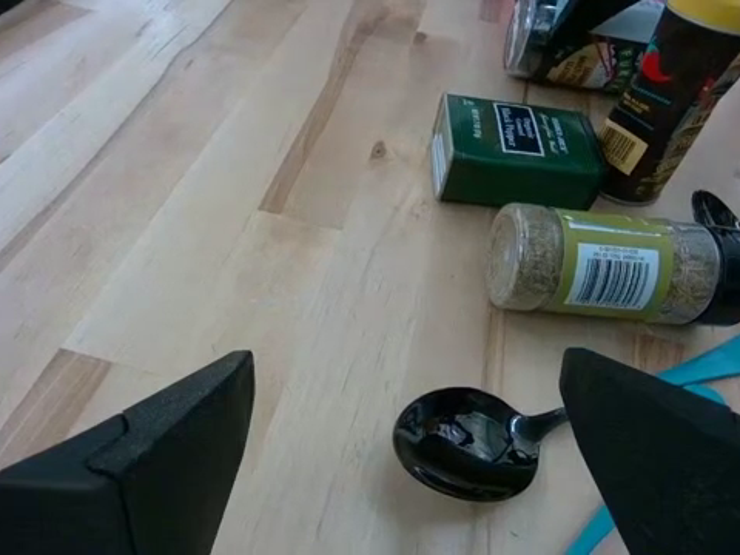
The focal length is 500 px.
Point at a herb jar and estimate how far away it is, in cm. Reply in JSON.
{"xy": [606, 267], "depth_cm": 19.4}
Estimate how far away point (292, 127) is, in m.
0.29
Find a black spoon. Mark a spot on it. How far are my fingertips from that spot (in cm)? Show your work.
Where the fingertips would meet: pixel (410, 370), depth: about 11.0 cm
Black spoon: pixel (460, 444), depth: about 15.7 cm
Forward = object depth - fingertip depth = 15.7 - 11.0 = 4.7 cm
Right of the fingertips: about 2.0 cm
Down from the fingertips: about 3.2 cm
Straight-line distance = sqrt(forward^2 + right^2 + down^2) = sqrt(4.7^2 + 2.0^2 + 3.2^2) = 6.0 cm
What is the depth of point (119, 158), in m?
0.26
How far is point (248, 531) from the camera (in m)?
0.16
